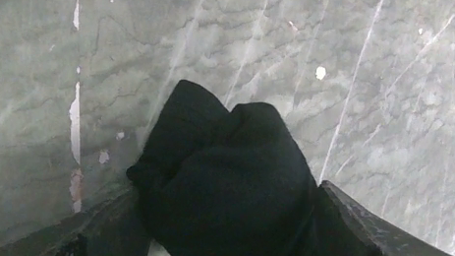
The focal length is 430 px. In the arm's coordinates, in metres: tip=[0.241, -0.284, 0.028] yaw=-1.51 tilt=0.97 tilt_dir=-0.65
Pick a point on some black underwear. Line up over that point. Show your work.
Black underwear: pixel (234, 202)
Going straight down, the gripper lands at: (229, 185)
Error right in the picture ≈ -0.003 m
Error up in the picture ≈ -0.004 m
Picture right, in the arm's axes = (cos(yaw), sin(yaw)) = (cos(-1.51), sin(-1.51)) = (0.061, -0.998)
Picture up, in the arm's axes = (-sin(yaw), cos(yaw)) = (0.998, 0.061)
Move = error right × picture right + error up × picture up = -0.003 × (0.061, -0.998) + (-0.004) × (0.998, 0.061) = (-0.004, 0.003) m
Target = tip + move = (0.241, -0.284) + (-0.004, 0.003) = (0.237, -0.281) m
Distance to move = √((-0.004)² + 0.003²) = 0.005 m
Lined up before moving (within 0.02 m)? 0.005 < 0.02, so yes
